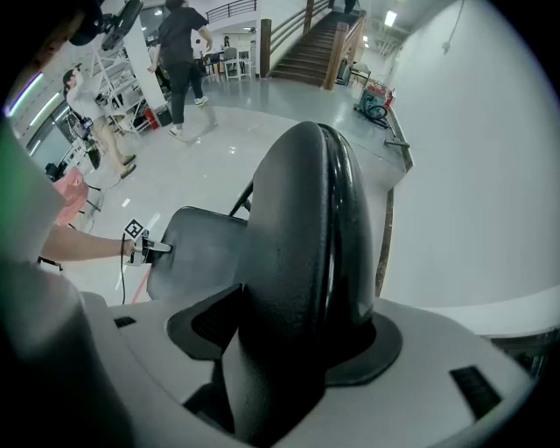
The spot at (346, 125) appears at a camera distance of 107.5cm.
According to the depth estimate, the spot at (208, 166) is 110.5cm from the camera.
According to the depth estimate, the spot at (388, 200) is 102.0cm from the camera.
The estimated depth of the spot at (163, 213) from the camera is 88.9cm.
